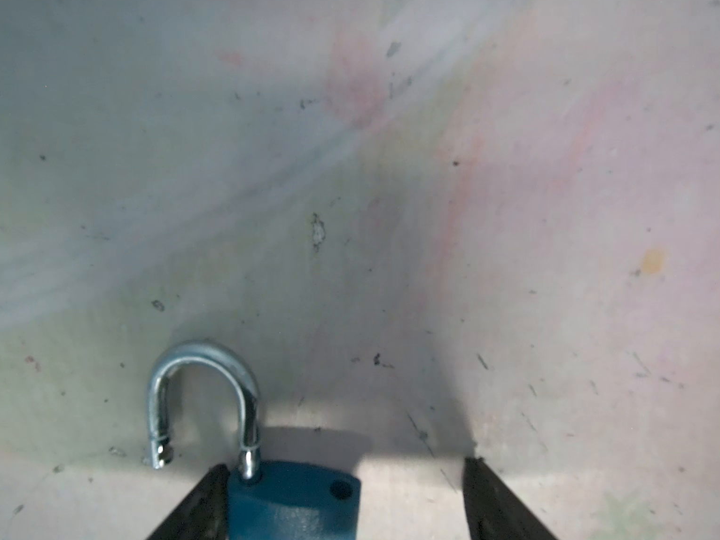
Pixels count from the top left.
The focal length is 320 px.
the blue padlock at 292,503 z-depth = 7.9 cm
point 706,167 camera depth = 8.1 cm
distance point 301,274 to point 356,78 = 4.5 cm
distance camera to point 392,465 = 9.4 cm
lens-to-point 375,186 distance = 8.0 cm
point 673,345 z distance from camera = 8.8 cm
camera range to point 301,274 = 8.4 cm
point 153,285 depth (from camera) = 8.4 cm
